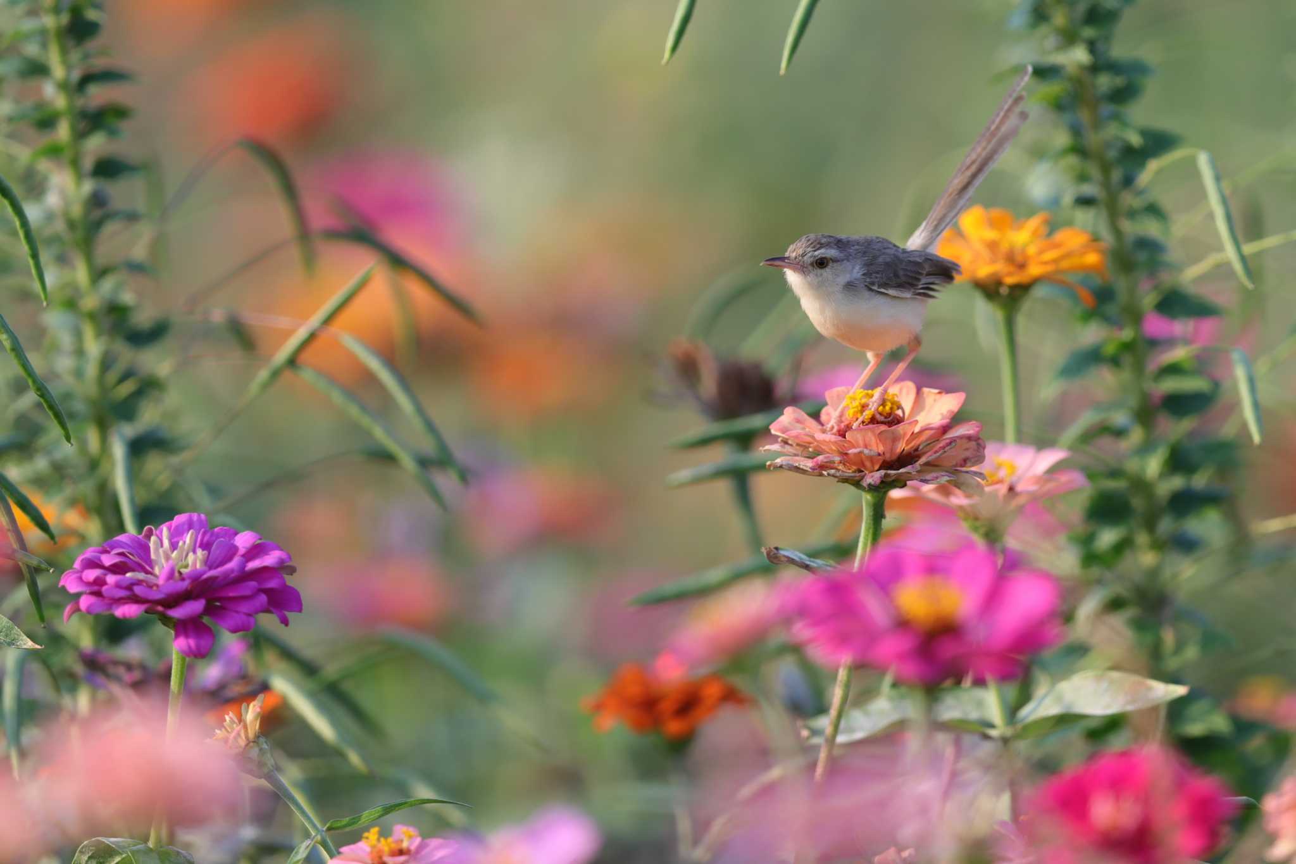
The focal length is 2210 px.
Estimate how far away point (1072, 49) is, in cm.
71.9
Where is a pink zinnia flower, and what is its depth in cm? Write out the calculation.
Location: (928, 614)
Opposite edges: (786, 611), (1058, 617)
Size in the image = √((1058 - 786)² + (617 - 611)²) = 272 px
Actual size ≈ 6.1 cm
Distance = focal length × actual size / size in the image = 2210 × 6.1 / 272 = 49.6 cm
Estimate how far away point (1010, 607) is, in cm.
48.8
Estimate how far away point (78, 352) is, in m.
0.755
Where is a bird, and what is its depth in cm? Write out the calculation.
Location: (888, 271)
Opposite edges: (828, 336), (1031, 69)
Size in the image = √((1031 - 828)² + (336 - 69)²) = 335 px
Actual size ≈ 10.2 cm
Distance = focal length × actual size / size in the image = 2210 × 10.2 / 335 = 67.3 cm
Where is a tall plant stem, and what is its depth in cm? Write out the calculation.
Location: (845, 670)
Opposite edges: (822, 782), (876, 491)
Size in the image = √((876 - 822)² + (782 - 491)²) = 296 px
Actual size ≈ 7.7 cm
Distance = focal length × actual size / size in the image = 2210 × 7.7 / 296 = 57.5 cm
